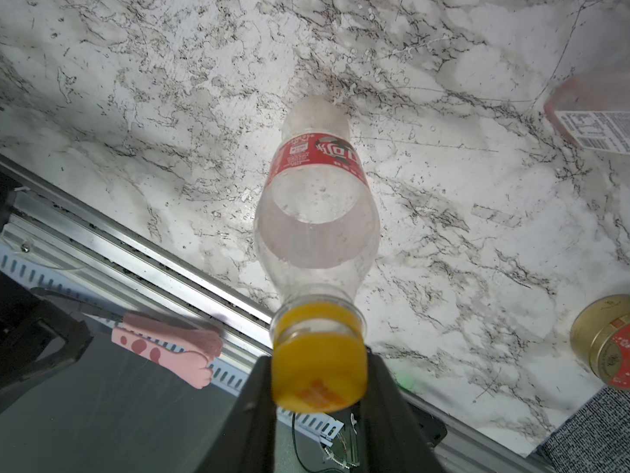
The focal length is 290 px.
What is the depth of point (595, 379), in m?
0.390
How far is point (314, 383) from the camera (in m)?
0.073
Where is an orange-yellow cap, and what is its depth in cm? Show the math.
Position in the image: (320, 362)
Edges: (272, 357), (366, 357)
Apparent size = 366 - 272 = 94 px
Actual size ~ 2.5 cm
Depth = focal length * actual size / apparent size = 290 * 2.5 / 94 = 7.7 cm
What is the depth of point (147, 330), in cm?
33.7
